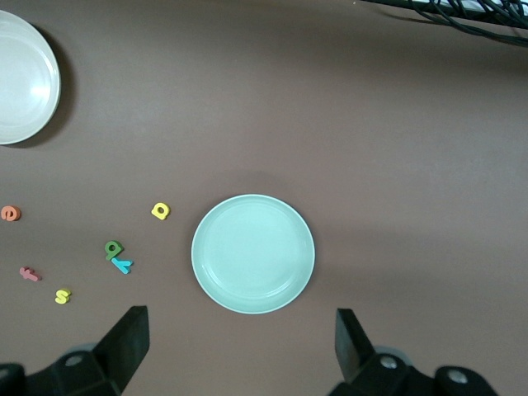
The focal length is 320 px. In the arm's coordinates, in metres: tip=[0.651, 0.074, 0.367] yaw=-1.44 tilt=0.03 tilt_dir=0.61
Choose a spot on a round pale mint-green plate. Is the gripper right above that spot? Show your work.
Round pale mint-green plate: at (253, 251)
Going straight down, the gripper lands at: (260, 216)
Gap right in the picture ~ -0.013 m
Gap up in the picture ~ -0.060 m
Picture right, in the arm's axes = (cos(yaw), sin(yaw)) = (cos(-1.44), sin(-1.44)) = (0.130, -0.991)
Picture up, in the arm's axes = (-sin(yaw), cos(yaw)) = (0.991, 0.130)
Move = gap right * picture right + gap up * picture up = -0.013 * (0.130, -0.991) + (-0.060) * (0.991, 0.130) = (-0.061, 0.005) m
New position = tip + move = (0.651, 0.074) + (-0.061, 0.005) = (0.590, 0.079) m
Distance to move = sqrt((-0.061)**2 + 0.005**2) = 0.061 m
Lined up (within 0.02 m)? 0.061 >= 0.02, so no
